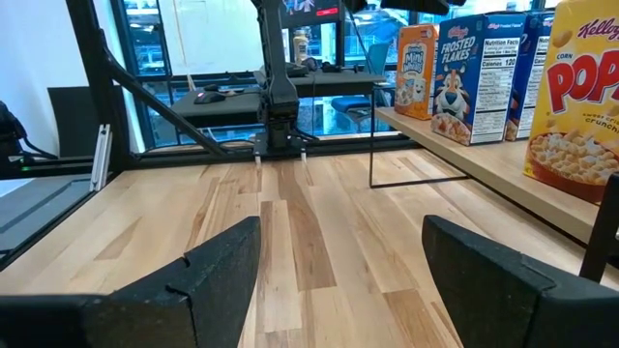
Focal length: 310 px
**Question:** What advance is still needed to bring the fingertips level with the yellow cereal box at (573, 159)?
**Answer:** 98 millimeters

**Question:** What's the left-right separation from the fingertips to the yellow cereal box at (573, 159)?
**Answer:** right by 157 millimeters

